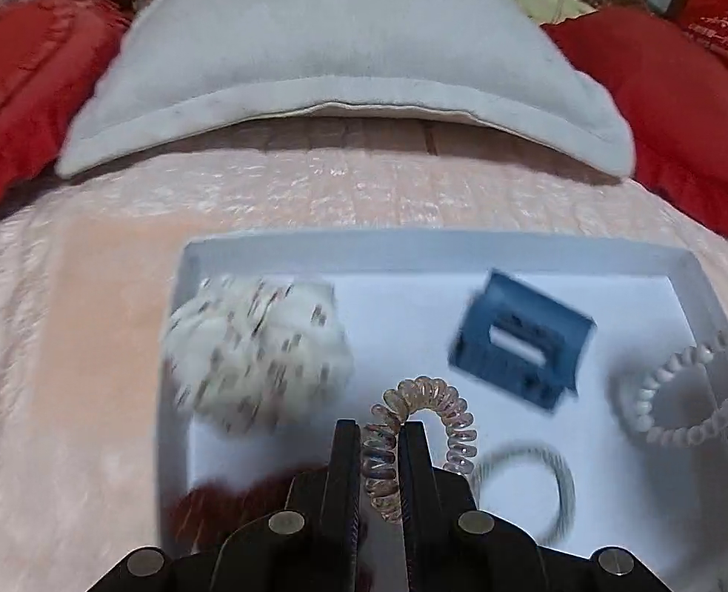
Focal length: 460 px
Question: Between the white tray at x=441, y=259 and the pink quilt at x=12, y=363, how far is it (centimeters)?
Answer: Straight line: 25.5 cm.

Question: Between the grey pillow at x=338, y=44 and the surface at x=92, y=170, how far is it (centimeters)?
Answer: Straight line: 18.6 cm.

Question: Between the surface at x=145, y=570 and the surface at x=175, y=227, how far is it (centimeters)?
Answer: Straight line: 23.1 cm.

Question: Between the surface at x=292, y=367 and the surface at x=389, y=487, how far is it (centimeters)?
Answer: Straight line: 8.0 cm.

